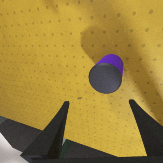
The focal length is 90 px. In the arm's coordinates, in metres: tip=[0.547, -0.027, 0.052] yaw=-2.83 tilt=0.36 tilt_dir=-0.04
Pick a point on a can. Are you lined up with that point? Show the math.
Can: pixel (107, 74)
Going straight down, the gripper lands at: (108, 80)
Offset right in the picture ≈ -0.003 m
Offset up in the picture ≈ 0.013 m
Picture right, in the arm's axes = (cos(yaw), sin(yaw)) = (cos(-2.83), sin(-2.83)) = (-0.952, -0.307)
Picture up, in the arm's axes = (-sin(yaw), cos(yaw)) = (0.307, -0.952)
Move = offset right × picture right + offset up × picture up = -0.003 × (-0.952, -0.307) + 0.013 × (0.307, -0.952) = (0.007, -0.011) m
Goal = tip + move = (0.547, -0.027) + (0.007, -0.011) = (0.554, -0.038) m
Distance to move = √(0.007² + (-0.011)²) = 0.013 m
Lined up (within 0.02 m)? 0.013 < 0.02, so yes
